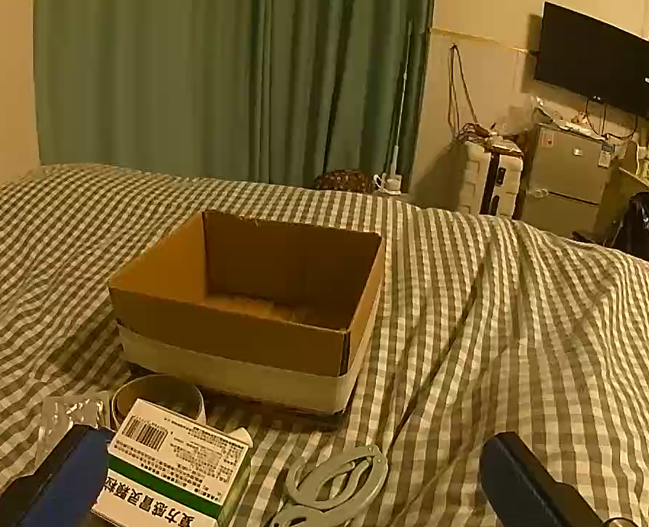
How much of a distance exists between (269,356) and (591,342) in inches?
11.49

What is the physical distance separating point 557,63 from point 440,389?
7.241 feet

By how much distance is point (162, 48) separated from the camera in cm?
138.3

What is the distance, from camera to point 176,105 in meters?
1.560

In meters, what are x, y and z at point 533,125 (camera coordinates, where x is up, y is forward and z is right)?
(0.669, 1.901, 0.993)

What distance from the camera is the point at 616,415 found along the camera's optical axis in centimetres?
26.3

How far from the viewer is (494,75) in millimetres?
2069

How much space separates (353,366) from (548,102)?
88.23 inches

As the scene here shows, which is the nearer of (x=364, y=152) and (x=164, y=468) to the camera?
(x=164, y=468)

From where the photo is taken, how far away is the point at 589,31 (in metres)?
1.791

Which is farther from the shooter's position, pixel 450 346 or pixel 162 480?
pixel 450 346

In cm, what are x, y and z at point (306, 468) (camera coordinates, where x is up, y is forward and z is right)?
(-16.2, 32.8, -1.3)

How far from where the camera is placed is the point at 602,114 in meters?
1.967

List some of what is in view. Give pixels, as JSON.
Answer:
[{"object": "tape roll", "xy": [159, 396]}, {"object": "silver blister pack", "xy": [72, 414]}, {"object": "empty open cardboard box", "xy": [250, 309]}]

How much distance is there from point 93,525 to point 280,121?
2419mm

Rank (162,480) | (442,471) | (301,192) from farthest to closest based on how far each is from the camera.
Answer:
1. (301,192)
2. (442,471)
3. (162,480)

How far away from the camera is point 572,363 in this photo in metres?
0.334

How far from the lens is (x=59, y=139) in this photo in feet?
3.305
